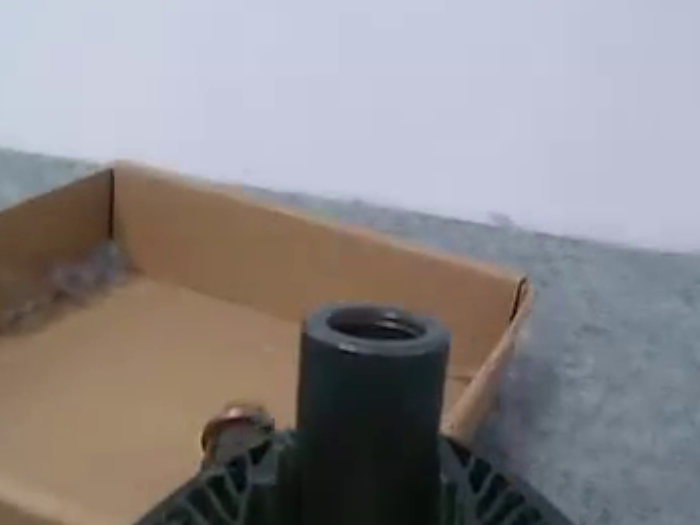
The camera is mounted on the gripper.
**From where the camera is, is the sleeve at <370, 439> the more distant one compared to the point at <147, 29>?**
No

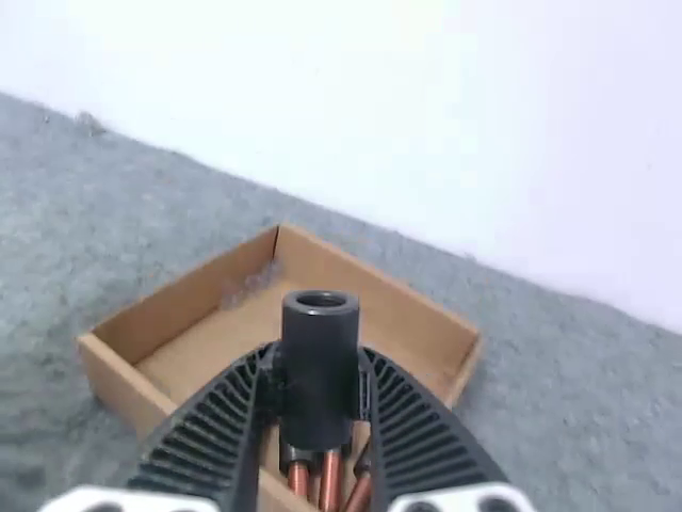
**From where the camera is, is the point at <437, 436> the more distant one compared to the point at <314, 81>?**
No

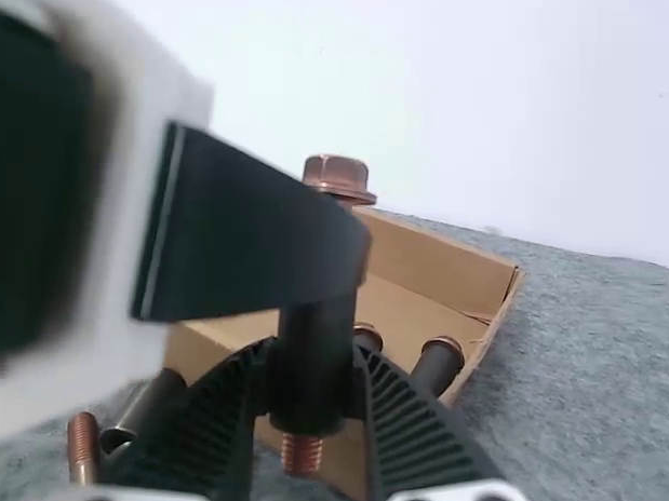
**From where the camera is, is the black sleeve at <310, 364> the more distant one compared to the point at <307, 120>?**
No

